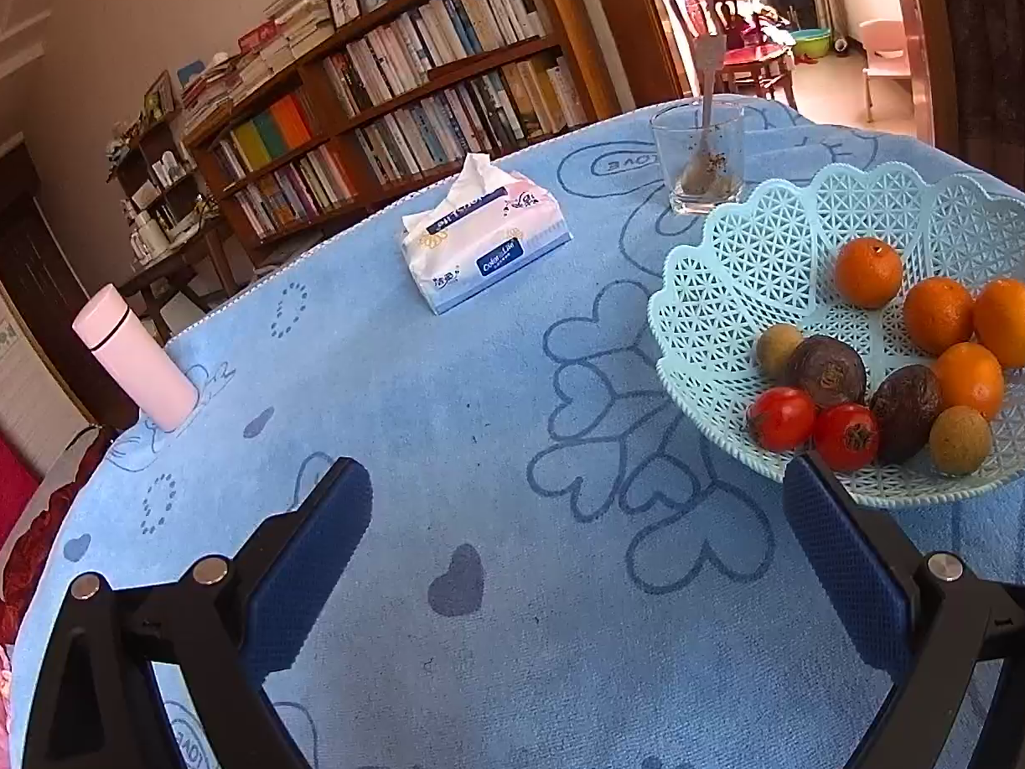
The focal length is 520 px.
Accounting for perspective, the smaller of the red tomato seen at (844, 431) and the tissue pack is the red tomato.
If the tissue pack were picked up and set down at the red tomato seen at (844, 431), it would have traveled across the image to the right.
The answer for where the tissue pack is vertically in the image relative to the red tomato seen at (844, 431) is up.
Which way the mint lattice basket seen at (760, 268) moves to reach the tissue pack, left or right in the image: left.
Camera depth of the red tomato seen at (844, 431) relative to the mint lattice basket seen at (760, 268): closer.
